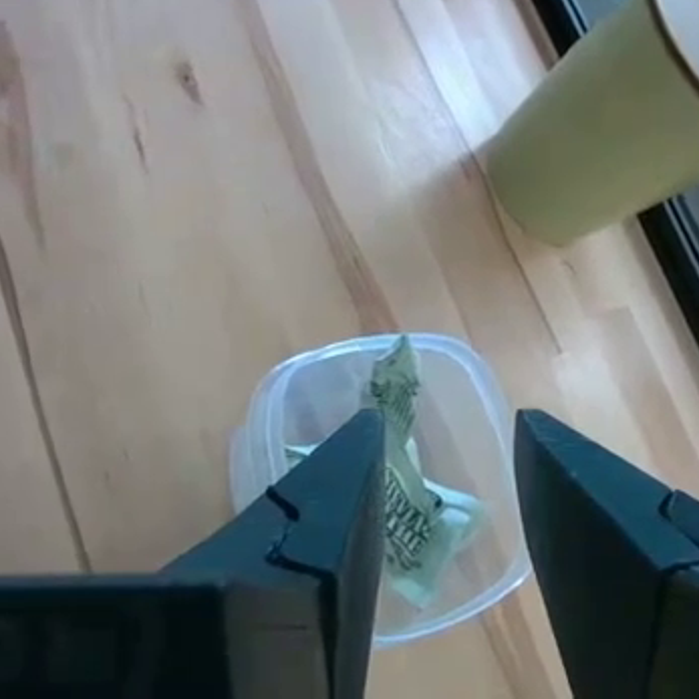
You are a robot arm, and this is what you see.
would 40 millimetres of forward travel leave the gripper short of the packet at (x=403, y=428)
Answer:
Yes
Quick one: lateral offset from the jaws to the packet at (x=403, y=428)? Tell me briefly.
Answer:
My estimate is 11 millimetres to the left.
